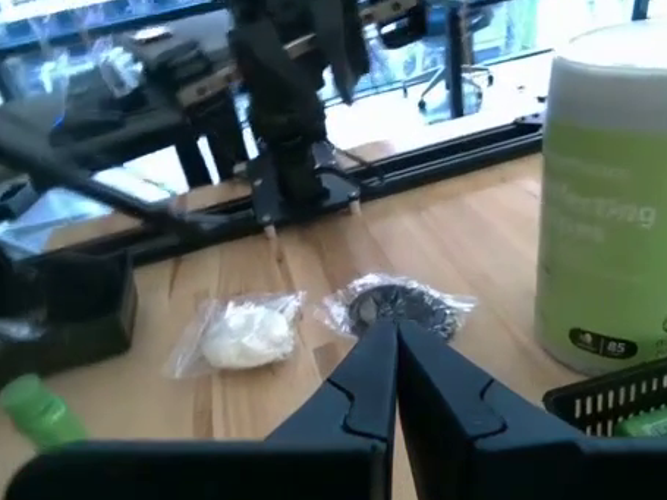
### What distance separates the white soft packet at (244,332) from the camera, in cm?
39.8 centimeters

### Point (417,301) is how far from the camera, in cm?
41.5 centimeters

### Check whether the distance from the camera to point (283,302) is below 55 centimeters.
yes

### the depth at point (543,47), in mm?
3518 millimeters

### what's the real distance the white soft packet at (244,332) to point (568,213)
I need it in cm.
26.2 centimeters

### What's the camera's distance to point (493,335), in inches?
14.8 inches

